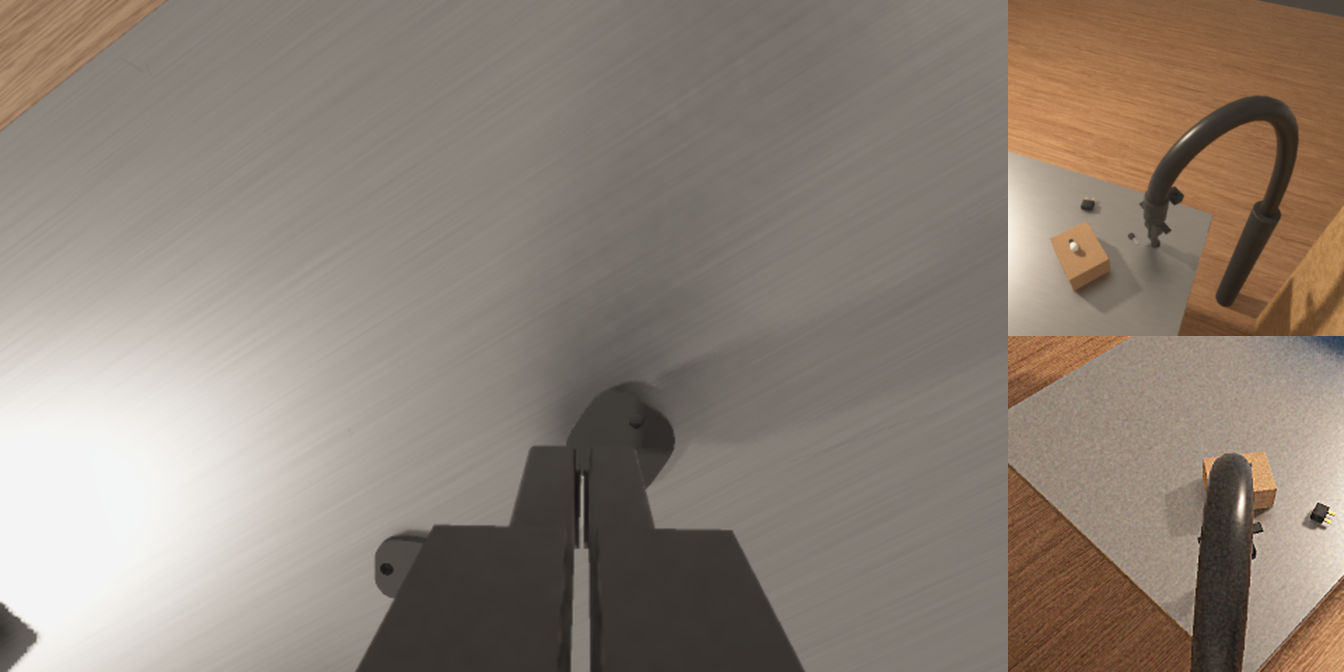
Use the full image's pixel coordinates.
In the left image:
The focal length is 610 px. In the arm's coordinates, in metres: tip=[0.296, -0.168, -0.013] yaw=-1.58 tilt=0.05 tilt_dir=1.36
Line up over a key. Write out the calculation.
Key: pixel (617, 429)
Spot straight below the gripper: (585, 458)
Gap right in the picture ≈ 0.008 m
Gap up in the picture ≈ 0.008 m
Picture right, in the arm's axes = (cos(yaw), sin(yaw)) = (cos(-1.58), sin(-1.58)) = (-0.009, -1.000)
Picture up, in the arm's axes = (-sin(yaw), cos(yaw)) = (1.000, -0.009)
Move = gap right × picture right + gap up × picture up = 0.008 × (-0.009, -1.000) + 0.008 × (1.000, -0.009) = (0.008, -0.008) m
Goal = tip + move = (0.296, -0.168) + (0.008, -0.008) = (0.304, -0.176) m
Distance to move = √(0.008² + (-0.008)²) = 0.011 m
Lined up before moving (within 0.02 m)? 0.011 < 0.02, so yes
